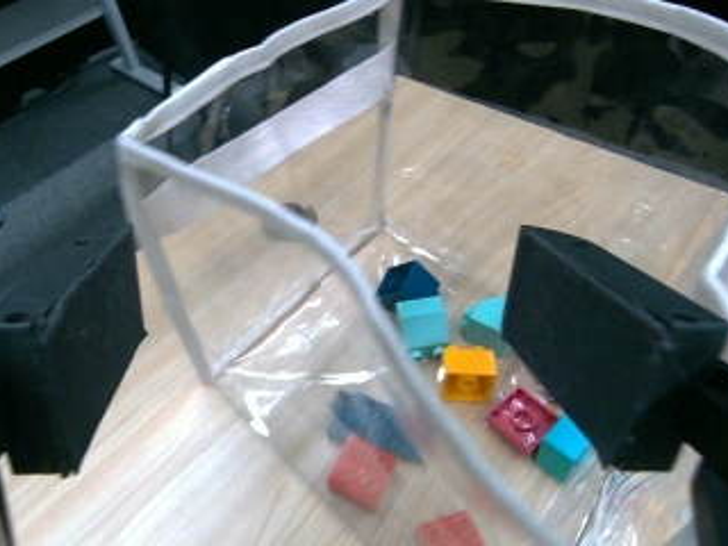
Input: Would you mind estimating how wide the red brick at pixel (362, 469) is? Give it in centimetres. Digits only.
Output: 3.1
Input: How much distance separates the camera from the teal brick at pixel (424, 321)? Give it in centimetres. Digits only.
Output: 33.5
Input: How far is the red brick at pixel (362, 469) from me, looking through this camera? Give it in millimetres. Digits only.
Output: 289
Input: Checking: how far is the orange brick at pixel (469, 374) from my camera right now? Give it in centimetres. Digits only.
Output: 30.5
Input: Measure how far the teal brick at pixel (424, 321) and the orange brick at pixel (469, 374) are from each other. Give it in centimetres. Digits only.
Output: 4.7
